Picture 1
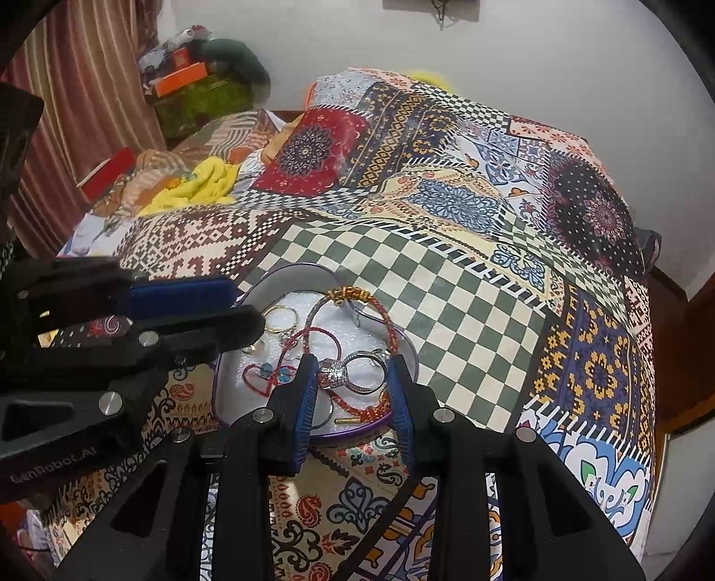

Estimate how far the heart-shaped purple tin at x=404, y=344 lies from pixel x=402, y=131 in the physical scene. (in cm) 43.2 centimeters.
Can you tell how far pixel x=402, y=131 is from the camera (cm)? 42.3 centimeters.
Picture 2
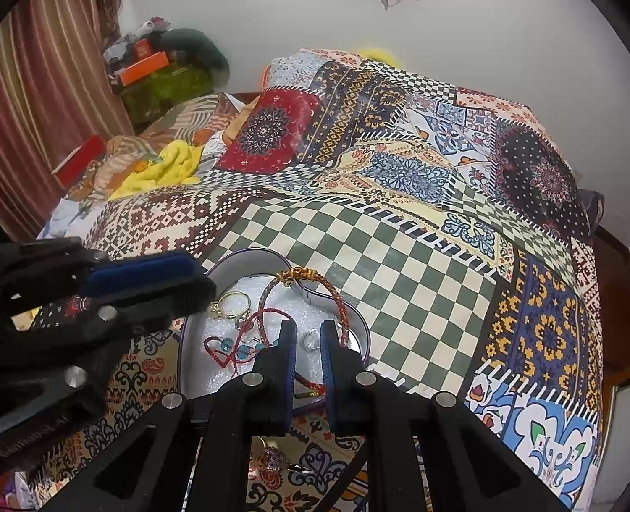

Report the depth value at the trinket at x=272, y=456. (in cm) 10.9 centimeters.
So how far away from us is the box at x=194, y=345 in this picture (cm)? 12.2 centimeters.
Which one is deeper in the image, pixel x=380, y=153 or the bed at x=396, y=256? Pixel x=380, y=153.
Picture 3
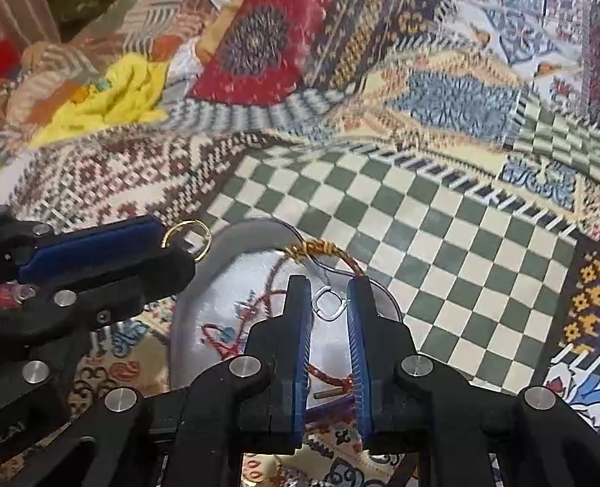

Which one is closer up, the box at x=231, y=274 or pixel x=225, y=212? The box at x=231, y=274.
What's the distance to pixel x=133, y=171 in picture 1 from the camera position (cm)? 67.7 centimeters.
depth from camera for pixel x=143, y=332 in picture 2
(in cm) 7.5 centimeters.
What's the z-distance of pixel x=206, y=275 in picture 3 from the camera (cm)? 18.7 centimeters.
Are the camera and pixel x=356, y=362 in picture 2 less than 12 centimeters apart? Yes.
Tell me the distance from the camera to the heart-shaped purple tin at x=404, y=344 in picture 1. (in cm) 14.0 centimeters.
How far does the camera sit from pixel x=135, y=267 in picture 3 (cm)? 12.1 centimeters.
